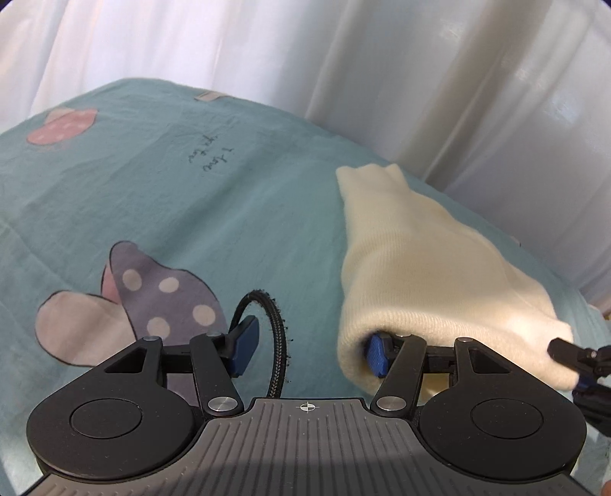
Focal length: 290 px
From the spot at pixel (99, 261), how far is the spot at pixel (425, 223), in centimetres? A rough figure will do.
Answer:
27 cm
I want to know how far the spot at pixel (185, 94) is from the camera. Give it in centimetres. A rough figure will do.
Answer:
41 cm
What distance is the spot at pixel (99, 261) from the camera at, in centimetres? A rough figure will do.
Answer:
17 cm
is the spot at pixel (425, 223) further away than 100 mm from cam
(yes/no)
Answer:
yes
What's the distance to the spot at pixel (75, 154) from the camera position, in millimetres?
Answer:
233 mm
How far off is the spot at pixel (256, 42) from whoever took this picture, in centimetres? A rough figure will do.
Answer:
39 cm
